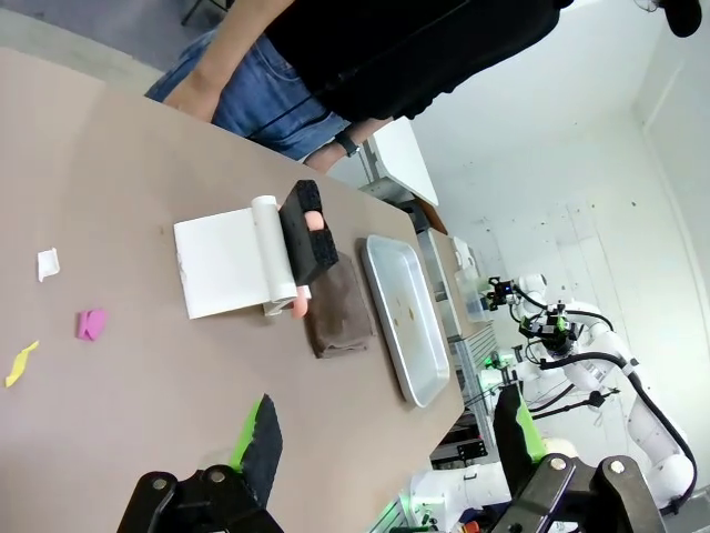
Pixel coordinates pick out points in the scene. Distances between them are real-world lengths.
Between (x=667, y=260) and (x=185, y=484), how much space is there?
3.745 meters

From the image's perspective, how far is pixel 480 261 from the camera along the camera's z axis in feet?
11.884

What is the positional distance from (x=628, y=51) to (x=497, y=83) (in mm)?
1045

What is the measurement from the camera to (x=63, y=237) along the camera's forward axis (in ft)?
0.910

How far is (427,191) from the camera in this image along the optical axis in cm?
155.8

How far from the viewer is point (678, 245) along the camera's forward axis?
263.3 cm

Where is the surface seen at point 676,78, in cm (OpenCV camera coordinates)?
(215.9, -130.6, 184.5)

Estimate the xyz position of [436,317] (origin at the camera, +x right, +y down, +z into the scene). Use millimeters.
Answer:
(213, 115, 1035)

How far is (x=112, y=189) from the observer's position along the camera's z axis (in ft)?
1.103

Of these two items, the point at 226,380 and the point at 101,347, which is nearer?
the point at 101,347

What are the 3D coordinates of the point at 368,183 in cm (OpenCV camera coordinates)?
(5.3, -33.8, 150.4)

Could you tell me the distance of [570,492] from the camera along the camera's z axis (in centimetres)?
7.8

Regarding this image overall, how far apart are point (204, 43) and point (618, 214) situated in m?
3.461

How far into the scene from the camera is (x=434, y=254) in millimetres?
2079

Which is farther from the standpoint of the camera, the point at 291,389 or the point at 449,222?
the point at 449,222

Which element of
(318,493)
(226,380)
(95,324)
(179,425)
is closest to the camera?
(95,324)

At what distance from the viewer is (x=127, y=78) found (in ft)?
4.065

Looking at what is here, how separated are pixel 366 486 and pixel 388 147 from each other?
3.396ft

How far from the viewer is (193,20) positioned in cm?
169.7

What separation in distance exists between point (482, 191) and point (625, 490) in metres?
3.786

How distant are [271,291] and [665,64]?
305.5 centimetres

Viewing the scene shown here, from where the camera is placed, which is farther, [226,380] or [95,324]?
[226,380]

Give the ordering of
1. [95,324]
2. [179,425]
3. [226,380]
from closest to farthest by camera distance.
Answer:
[95,324]
[179,425]
[226,380]
